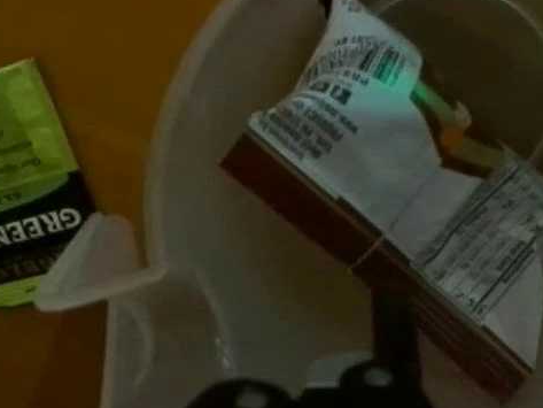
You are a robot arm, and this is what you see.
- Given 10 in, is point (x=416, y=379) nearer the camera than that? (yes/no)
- Yes.
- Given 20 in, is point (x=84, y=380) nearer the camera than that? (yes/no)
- Yes.
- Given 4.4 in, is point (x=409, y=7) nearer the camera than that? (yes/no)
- No.
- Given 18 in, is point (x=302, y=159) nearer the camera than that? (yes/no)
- Yes.
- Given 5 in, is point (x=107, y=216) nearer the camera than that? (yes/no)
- No.
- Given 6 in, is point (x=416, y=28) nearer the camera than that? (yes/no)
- No.
